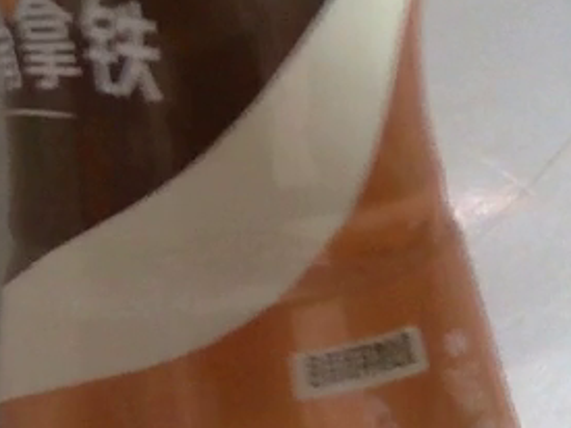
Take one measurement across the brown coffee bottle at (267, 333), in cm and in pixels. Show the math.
Physical span ≈ 4.5 cm
Edge pixels: (0, 343), (487, 325)
Span in the image = √((487 − 0)² + (343 − 325)²) = 487 px
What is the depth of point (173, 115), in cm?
6.2
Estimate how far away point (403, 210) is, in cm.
6.8
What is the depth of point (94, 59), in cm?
6.2
